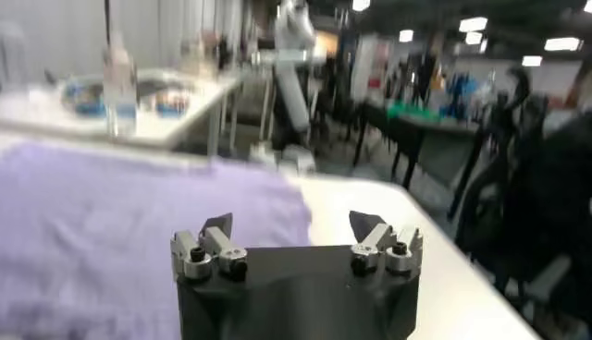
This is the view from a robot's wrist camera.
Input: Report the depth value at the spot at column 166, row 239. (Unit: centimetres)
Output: 38.9 centimetres
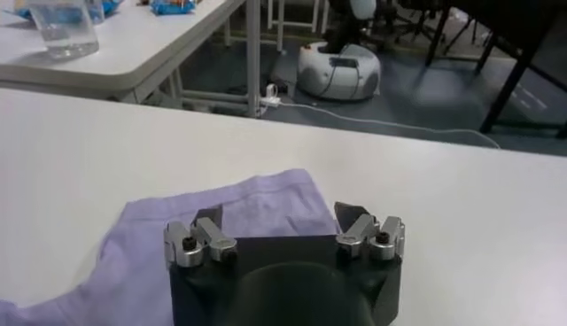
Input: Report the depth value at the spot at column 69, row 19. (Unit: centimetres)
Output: 42.2 centimetres
